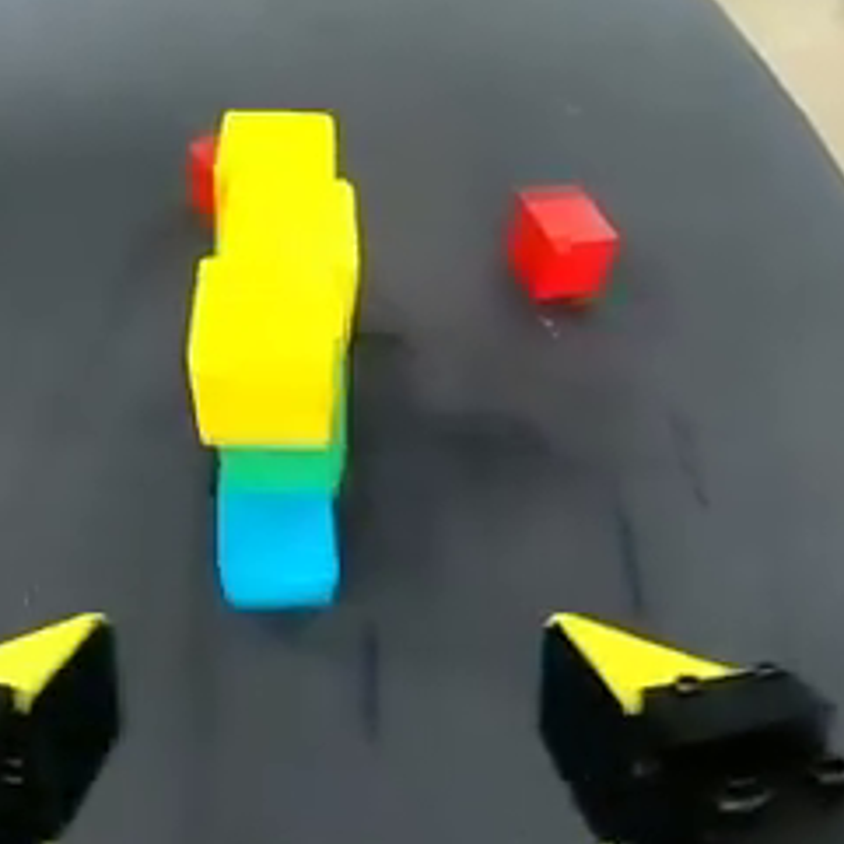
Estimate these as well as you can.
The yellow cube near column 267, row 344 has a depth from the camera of 15 centimetres.
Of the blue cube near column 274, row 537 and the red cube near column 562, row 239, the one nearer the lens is the blue cube.
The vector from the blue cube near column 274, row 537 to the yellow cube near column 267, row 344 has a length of 6 centimetres.
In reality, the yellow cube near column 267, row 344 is 3 centimetres wide.
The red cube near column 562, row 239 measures 4 centimetres across.
